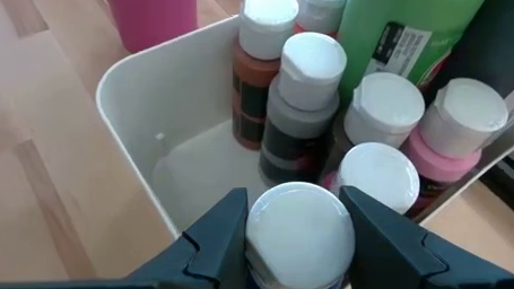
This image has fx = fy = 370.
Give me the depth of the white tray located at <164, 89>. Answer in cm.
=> 19.5 cm.
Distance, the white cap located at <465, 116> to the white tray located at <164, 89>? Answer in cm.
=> 14.3 cm.
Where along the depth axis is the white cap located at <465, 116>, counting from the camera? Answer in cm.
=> 14.0 cm.
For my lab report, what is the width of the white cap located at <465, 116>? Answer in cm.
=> 3.4 cm.
